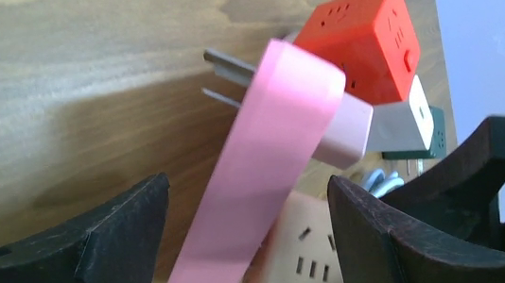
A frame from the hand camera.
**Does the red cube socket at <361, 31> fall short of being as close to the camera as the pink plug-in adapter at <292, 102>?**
Yes

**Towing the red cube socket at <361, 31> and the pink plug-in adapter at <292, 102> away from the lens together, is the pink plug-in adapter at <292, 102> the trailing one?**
Yes

